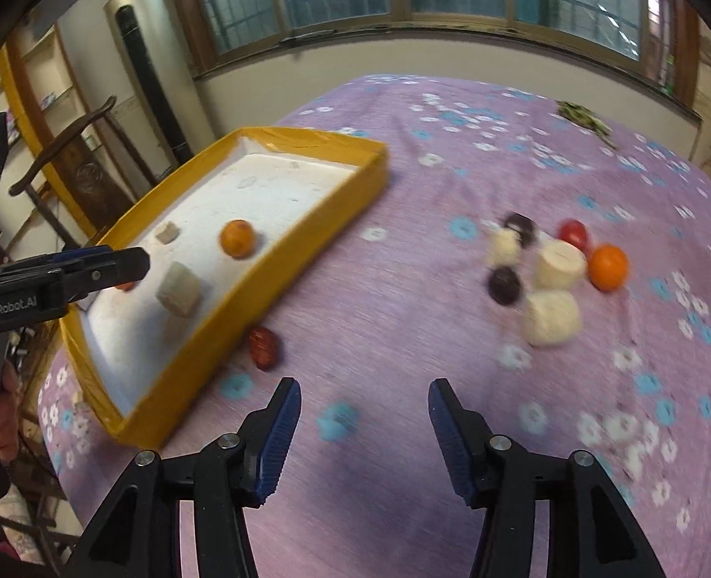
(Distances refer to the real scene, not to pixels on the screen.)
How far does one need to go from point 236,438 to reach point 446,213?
0.220 m

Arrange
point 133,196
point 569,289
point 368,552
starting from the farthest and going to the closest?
point 133,196 → point 569,289 → point 368,552

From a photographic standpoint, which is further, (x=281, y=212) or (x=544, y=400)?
(x=281, y=212)

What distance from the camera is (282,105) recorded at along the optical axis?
140.0cm

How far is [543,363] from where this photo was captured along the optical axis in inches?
5.69

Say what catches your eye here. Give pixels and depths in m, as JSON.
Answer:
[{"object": "red fruit", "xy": [573, 233], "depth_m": 0.171}, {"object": "purple flowered cloth", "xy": [412, 493], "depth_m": 0.117}, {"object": "red date", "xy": [265, 348], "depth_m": 0.168}]

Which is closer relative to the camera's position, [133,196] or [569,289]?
[569,289]

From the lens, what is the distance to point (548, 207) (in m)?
0.221

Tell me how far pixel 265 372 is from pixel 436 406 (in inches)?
4.35

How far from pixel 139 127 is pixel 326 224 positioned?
1.910 meters

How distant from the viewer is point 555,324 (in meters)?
0.134

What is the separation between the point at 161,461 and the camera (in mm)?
63

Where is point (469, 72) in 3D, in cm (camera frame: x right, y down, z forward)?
(45.0, -88.4, 90.0)

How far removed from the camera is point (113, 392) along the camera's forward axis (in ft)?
0.560

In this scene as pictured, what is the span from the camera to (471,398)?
5.59 inches

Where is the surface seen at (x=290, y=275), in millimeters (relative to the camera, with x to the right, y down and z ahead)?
(-45, -10, 201)

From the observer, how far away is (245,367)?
17.6 centimetres

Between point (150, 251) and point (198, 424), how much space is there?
0.211m
